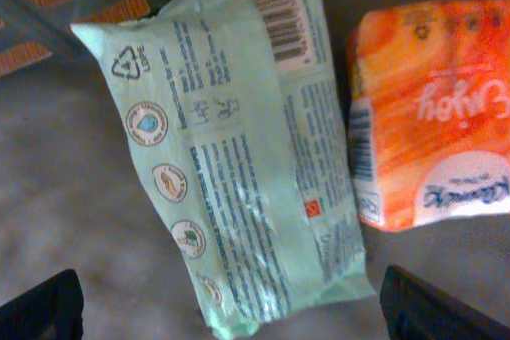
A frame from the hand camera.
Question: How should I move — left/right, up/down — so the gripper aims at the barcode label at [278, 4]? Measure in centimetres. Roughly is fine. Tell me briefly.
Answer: Slide 1 centimeter right and 7 centimeters up.

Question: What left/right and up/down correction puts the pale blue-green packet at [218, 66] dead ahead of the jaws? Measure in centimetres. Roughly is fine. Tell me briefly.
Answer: I'd say 0 centimeters left and 6 centimeters up.

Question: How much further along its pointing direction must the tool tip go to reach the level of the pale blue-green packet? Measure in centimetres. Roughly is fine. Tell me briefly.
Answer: 2 centimeters ahead.

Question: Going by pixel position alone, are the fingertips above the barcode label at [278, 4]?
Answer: No.

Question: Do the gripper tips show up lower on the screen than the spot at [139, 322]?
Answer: No.

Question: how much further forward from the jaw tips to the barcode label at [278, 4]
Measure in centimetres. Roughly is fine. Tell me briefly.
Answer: Estimated 3 centimeters.

